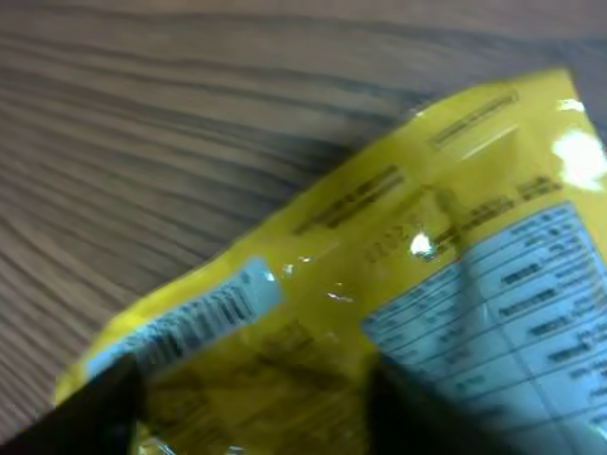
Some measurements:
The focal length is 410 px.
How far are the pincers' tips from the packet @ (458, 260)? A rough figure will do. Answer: about 5 cm
